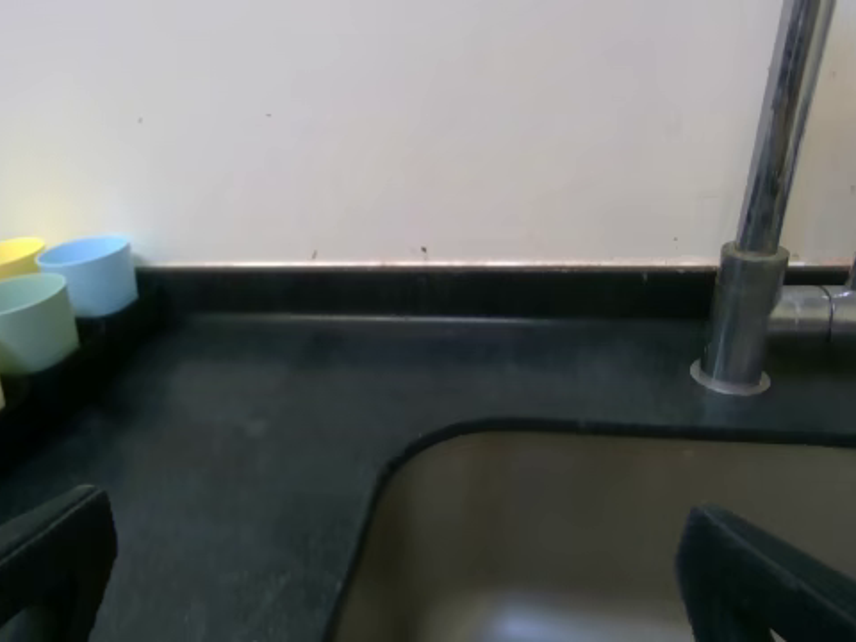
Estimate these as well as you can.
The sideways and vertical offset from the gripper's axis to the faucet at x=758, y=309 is 216 millimeters right and 88 millimeters down.
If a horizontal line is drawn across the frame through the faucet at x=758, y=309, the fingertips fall below it.
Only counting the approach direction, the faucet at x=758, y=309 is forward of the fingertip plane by 253 millimeters.
